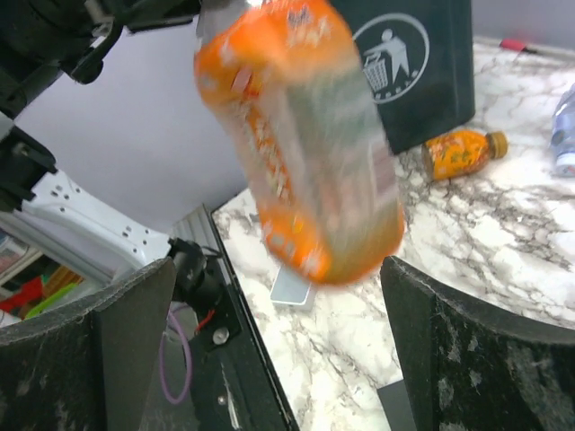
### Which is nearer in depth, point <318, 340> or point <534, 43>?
point <318, 340>

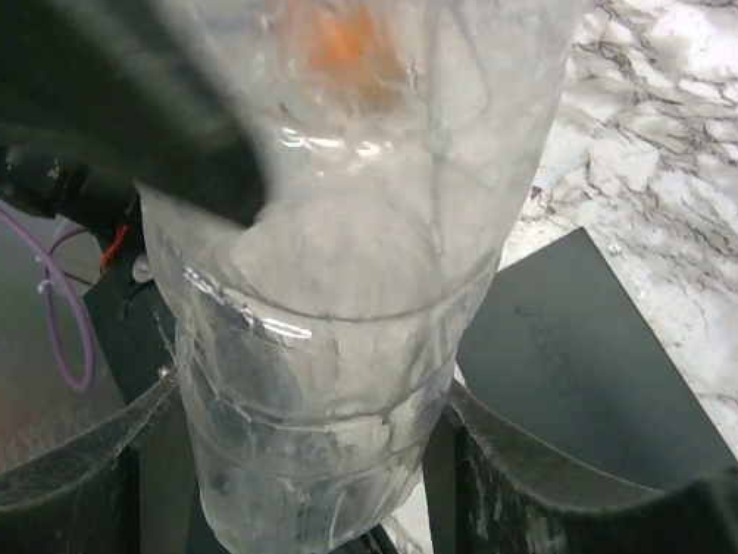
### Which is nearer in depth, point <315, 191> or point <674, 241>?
point <315, 191>

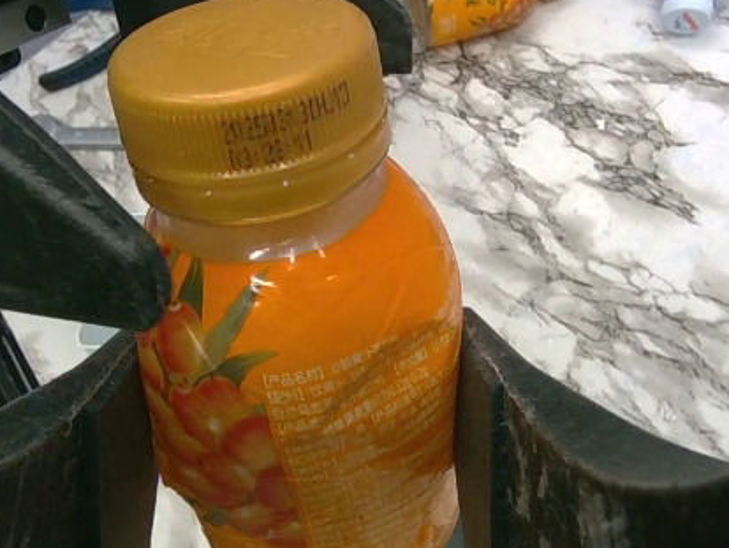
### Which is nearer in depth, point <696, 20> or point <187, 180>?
point <187, 180>

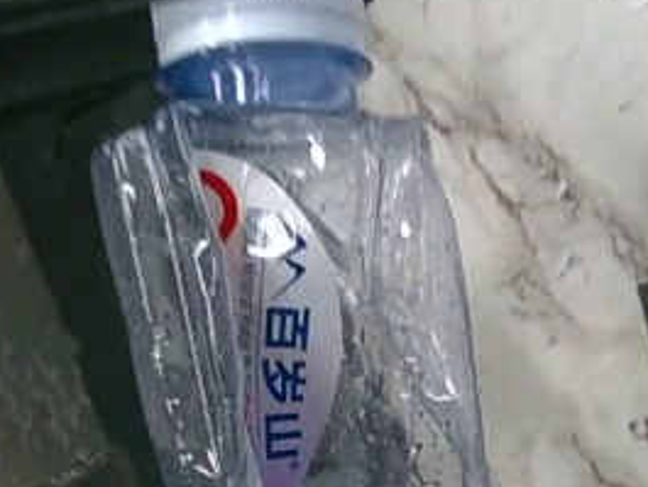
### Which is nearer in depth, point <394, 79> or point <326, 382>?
point <326, 382>

